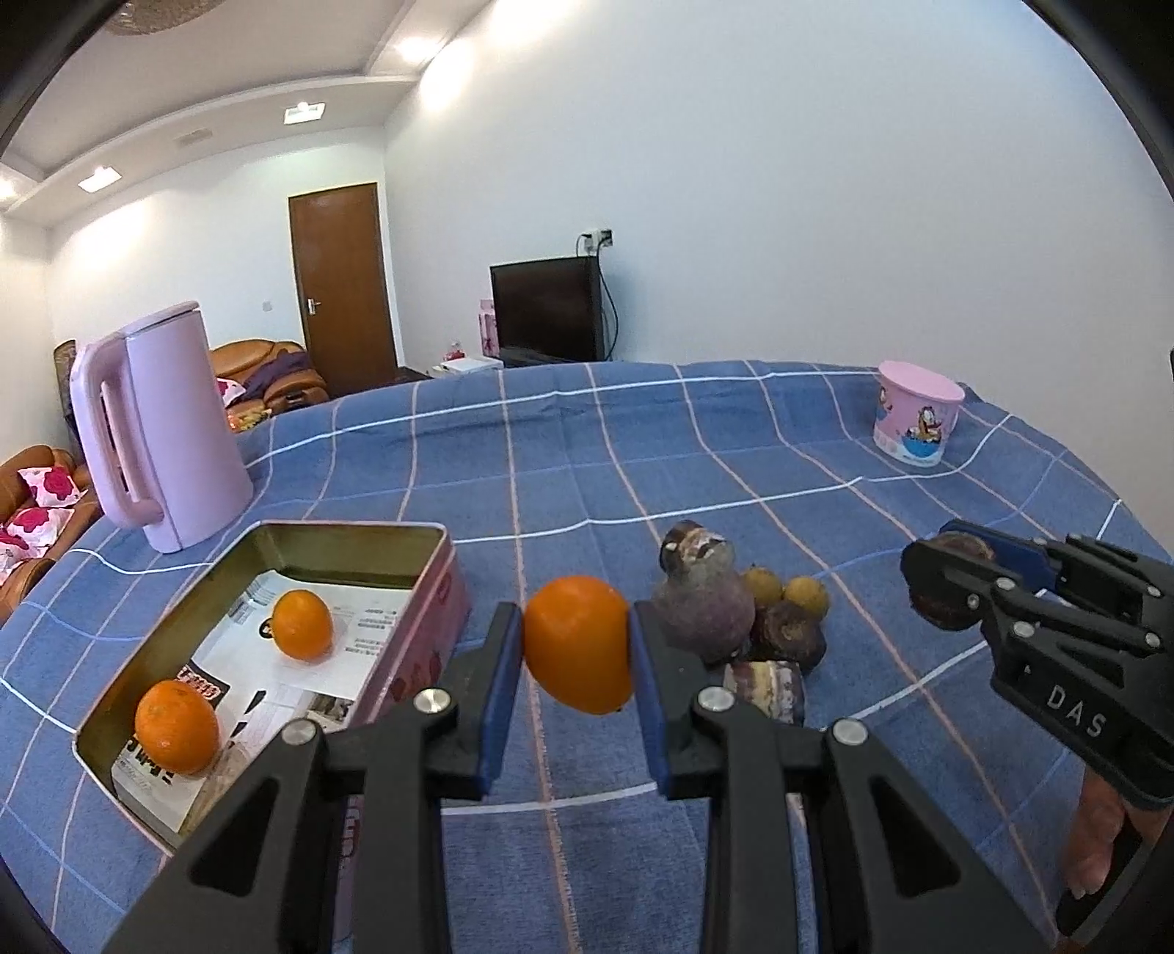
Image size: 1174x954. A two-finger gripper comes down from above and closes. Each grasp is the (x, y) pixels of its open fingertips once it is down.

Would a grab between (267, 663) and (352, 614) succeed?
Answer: Yes

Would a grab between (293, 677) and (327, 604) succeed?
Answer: Yes

